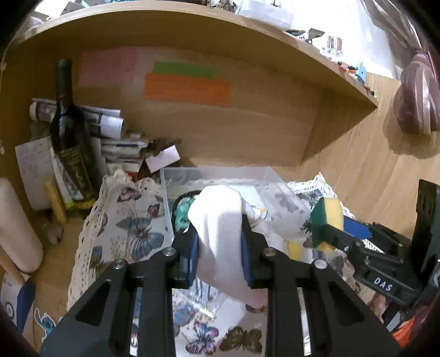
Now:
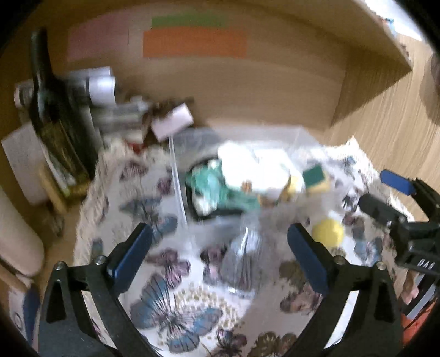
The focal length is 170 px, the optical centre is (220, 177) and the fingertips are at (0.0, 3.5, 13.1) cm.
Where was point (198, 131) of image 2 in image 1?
[183, 168]
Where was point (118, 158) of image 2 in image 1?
[118, 183]
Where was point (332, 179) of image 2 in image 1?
[297, 209]
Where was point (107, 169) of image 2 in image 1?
[108, 191]
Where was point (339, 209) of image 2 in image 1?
[301, 234]
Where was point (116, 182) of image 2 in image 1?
[114, 202]
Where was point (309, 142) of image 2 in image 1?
[277, 179]
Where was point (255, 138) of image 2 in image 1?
[230, 176]
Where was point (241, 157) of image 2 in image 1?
[218, 191]
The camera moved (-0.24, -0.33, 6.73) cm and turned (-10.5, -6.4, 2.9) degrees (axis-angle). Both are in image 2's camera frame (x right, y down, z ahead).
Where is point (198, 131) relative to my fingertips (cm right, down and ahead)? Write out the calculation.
Match in image 1: (183, 168)
Lens distortion: small
Without the rotation = (183, 168) rotated by (10.5, 6.4, -2.9) degrees = (201, 138)
Disparity in y = 138 − 131 = 7 px, too small to triangulate
Depth ≈ 25.4 cm
Right of the camera ≈ -3.4 cm
Down from the camera ≈ -7.2 cm
From the fingertips = (right, down, depth) − fingertips = (-3.4, -7.2, 25.4) − (0.0, 3.5, 13.1) = (-3.4, -10.7, 12.3) cm
Between the fingers? no
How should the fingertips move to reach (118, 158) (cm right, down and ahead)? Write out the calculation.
Match in image 1: (118, 183)
Lens distortion: significant, but it mostly cancels in the depth
Without the rotation = (118, 183) rotated by (10.5, 6.4, -2.9) degrees = (141, 157)
Disparity in x = 141 − 118 = 23 px
Pixels from centre = 141 − 220 = -79 px
Depth = (focal length × move right − pixels from centre × move ahead) / disparity = (170 × (-0.24) − (-79) × 6.73) / 23 = (-40.8 − (-531.67)) / 23 = 490.87 / 23 = 21.3 cm
Right of the camera ≈ -14.8 cm
Down from the camera ≈ -2.9 cm
From the fingertips = (right, down, depth) − fingertips = (-14.8, -2.9, 21.3) − (0.0, 3.5, 13.1) = (-14.8, -6.4, 8.2) cm
Between the fingers? no
